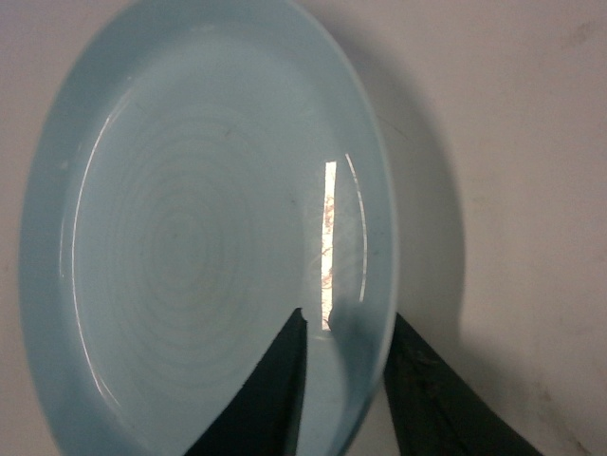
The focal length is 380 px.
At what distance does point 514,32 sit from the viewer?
90 millimetres

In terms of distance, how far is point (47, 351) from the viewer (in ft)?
0.560

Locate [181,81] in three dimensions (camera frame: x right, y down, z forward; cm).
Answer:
(-4.9, -5.9, 14.3)

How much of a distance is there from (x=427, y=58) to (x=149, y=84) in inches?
4.35

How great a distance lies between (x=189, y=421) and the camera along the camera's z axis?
13.6 cm

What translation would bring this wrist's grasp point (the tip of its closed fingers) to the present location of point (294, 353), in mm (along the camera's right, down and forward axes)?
(-12, 1, -23)

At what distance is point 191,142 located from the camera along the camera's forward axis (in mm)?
139

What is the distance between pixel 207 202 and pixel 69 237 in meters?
0.095

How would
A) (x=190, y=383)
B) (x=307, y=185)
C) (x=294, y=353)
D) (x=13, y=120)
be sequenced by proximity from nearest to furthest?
(x=294, y=353) → (x=307, y=185) → (x=190, y=383) → (x=13, y=120)

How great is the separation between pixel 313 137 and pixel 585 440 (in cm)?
9.8

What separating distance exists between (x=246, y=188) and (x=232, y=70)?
4.2 centimetres

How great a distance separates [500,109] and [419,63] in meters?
0.025

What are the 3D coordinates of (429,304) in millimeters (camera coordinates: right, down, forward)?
(30, 17, 97)

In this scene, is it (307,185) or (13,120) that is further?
(13,120)

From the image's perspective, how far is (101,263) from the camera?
170 millimetres

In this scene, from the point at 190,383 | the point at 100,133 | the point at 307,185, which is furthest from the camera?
the point at 100,133

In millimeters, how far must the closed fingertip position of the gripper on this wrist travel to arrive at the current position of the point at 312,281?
16

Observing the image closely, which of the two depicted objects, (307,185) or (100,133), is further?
(100,133)

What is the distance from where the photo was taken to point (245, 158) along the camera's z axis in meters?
0.125

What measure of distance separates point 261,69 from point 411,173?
0.203 ft

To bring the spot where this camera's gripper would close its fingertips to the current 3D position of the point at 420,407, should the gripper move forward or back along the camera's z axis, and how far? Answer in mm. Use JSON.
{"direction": "back", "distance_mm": 29}

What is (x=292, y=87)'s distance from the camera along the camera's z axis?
0.379 ft

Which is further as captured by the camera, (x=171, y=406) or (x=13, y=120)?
(x=13, y=120)

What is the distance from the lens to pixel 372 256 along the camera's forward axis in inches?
3.93

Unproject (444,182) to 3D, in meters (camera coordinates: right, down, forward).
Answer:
(0.034, -0.014, 0.096)

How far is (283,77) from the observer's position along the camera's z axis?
11.8 centimetres

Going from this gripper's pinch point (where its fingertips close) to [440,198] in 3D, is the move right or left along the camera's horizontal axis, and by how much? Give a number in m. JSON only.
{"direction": "right", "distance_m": 0.024}
